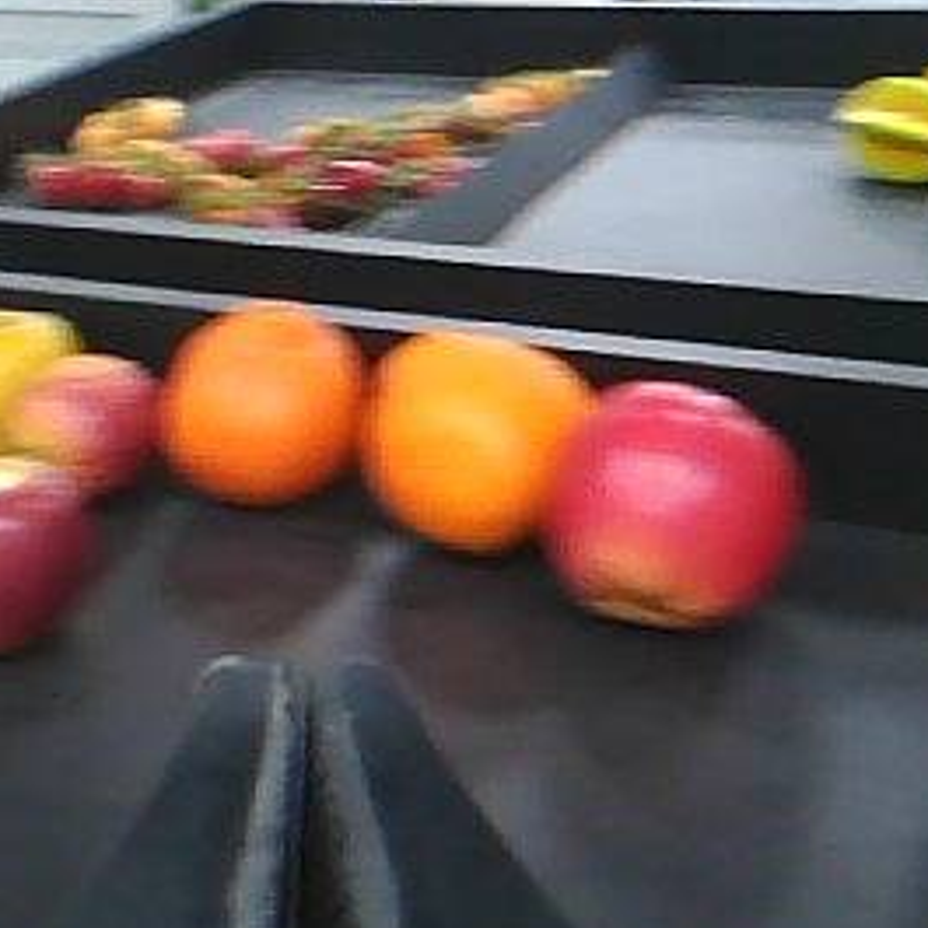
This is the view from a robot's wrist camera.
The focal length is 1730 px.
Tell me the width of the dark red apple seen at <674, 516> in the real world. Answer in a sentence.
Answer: A gripper closing on the dark red apple seen at <674, 516> needs an opening of about 9.0cm.
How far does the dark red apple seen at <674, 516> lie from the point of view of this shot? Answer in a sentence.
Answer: The camera is separated from the dark red apple seen at <674, 516> by 63.1cm.
